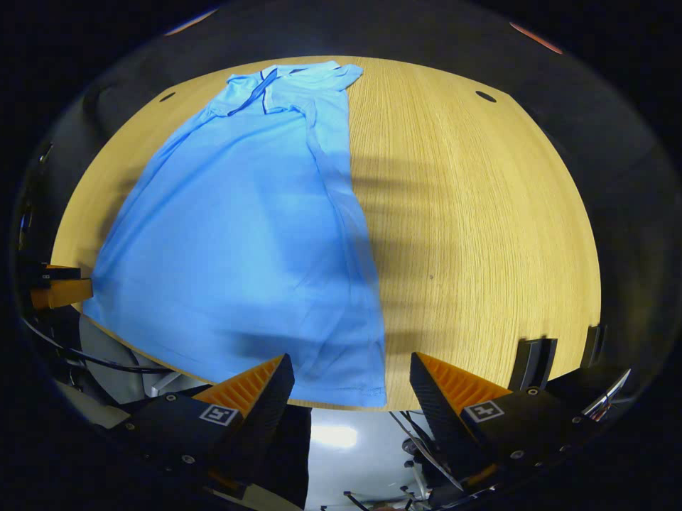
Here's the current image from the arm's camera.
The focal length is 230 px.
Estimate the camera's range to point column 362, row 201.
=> 20.6 cm
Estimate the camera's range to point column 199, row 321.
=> 16.3 cm
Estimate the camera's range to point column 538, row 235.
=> 20.7 cm
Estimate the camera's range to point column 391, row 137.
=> 24.0 cm
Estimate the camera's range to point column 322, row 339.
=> 16.4 cm
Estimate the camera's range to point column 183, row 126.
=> 23.4 cm
